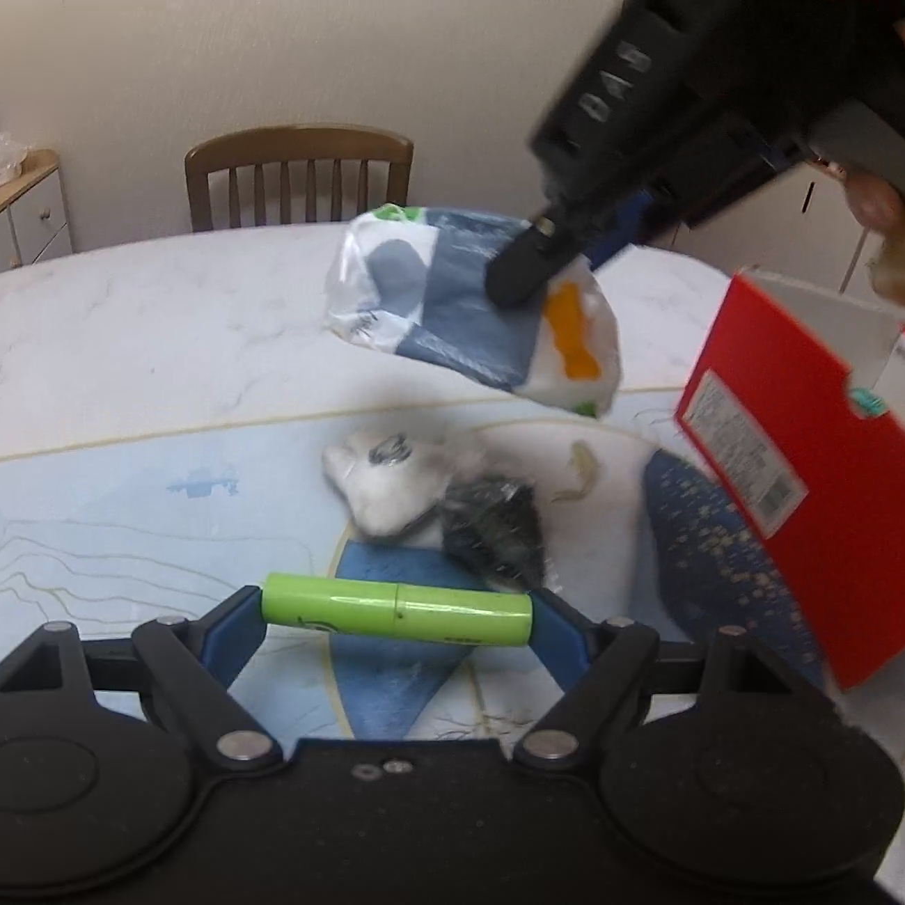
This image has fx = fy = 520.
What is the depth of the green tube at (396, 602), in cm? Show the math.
Actual span ≈ 1.6 cm
Endpoints: (394, 637), (398, 584)
Apparent span = sqrt((398 - 394)^2 + (637 - 584)^2) = 53 px
Depth = focal length * actual span / apparent span = 520 * 1.6 / 53 = 15.7 cm
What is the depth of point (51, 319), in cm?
33.6
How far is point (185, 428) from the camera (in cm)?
25.9
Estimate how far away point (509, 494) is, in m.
0.204
